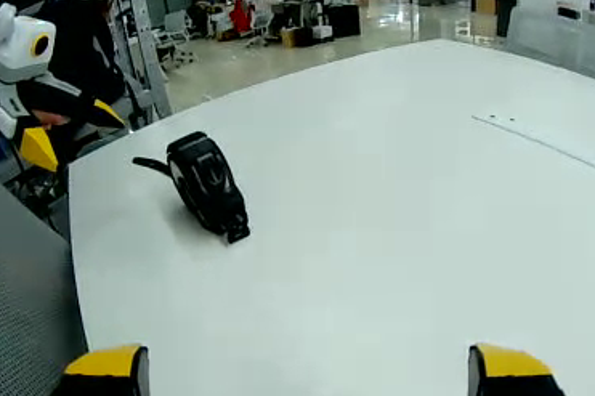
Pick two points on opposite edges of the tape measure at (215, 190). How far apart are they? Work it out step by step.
Actual span ≈ 10.4 cm
Edge pixels: (168, 146), (248, 221)
Span in the image = √((248 − 168)² + (221 − 146)²) = 110 px
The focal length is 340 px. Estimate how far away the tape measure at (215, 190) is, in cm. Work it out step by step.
Depth = focal length × actual span ÷ span in the image = 340 × 10.4 ÷ 110 = 32.1 cm
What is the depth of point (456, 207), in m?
0.315
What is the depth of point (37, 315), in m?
0.208
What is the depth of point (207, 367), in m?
0.203
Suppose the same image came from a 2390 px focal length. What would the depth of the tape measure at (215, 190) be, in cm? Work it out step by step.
Depth = focal length × actual span ÷ span in the image = 2390 × 10.4 ÷ 110 = 226.0 cm
